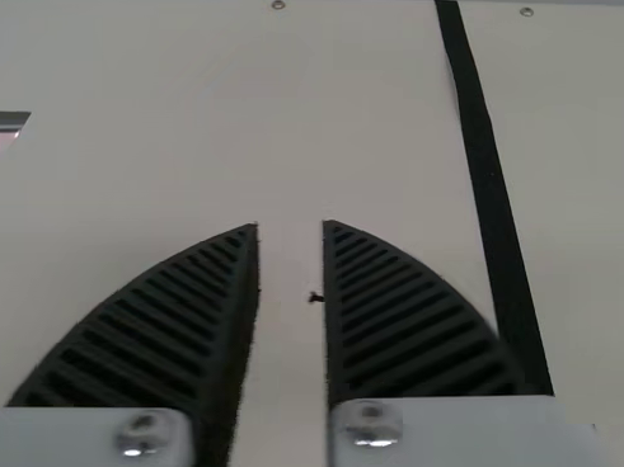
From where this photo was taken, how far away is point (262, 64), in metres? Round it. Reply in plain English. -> Approximately 0.46 m.
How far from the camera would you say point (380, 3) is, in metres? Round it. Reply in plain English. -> Somewhere near 0.52 m.
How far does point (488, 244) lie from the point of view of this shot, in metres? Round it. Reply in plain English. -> I'd estimate 0.33 m.
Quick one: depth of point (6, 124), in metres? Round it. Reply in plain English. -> Maybe 0.42 m.
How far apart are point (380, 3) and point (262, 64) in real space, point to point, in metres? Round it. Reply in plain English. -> About 0.16 m, straight-line.
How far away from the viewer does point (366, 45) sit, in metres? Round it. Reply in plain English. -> Point (366, 45) sits about 0.47 m away.
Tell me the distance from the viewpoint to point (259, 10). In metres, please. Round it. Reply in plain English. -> The depth is 0.52 m.
